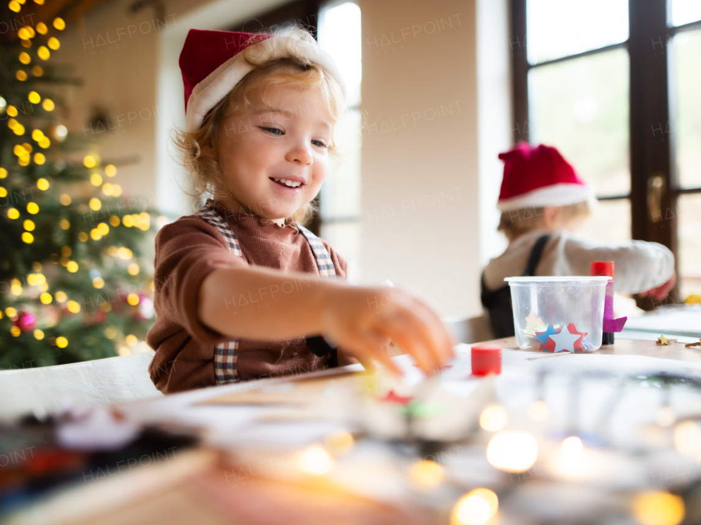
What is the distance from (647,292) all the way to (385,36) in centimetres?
136

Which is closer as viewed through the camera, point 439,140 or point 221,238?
point 221,238

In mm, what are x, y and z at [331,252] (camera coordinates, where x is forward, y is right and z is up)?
(944, -35, 17)

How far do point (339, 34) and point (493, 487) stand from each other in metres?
2.54

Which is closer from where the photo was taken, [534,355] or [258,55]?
[534,355]

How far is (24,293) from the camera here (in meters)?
2.04

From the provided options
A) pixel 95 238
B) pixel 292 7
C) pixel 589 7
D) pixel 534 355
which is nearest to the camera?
pixel 534 355

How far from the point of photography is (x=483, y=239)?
181cm

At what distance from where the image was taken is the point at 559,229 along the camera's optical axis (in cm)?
141

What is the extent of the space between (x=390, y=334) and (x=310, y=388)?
13 cm

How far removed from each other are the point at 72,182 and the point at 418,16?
155 centimetres

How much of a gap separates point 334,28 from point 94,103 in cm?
214

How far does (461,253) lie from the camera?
1.86 meters

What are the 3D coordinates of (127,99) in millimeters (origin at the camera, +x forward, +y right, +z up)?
(3453, -1474, 1080)

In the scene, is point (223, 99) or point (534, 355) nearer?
point (534, 355)

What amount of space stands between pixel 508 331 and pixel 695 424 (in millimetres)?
874

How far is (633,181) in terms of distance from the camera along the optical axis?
5.45 ft

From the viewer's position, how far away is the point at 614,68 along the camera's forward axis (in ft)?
5.57

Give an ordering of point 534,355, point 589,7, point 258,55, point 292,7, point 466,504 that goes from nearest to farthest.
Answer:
point 466,504 → point 534,355 → point 258,55 → point 589,7 → point 292,7

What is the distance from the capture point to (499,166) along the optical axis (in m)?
1.87

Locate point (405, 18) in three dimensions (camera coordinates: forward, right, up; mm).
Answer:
(1975, 210, 938)

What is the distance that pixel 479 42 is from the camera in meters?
1.77

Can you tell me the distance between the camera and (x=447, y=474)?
0.86 feet
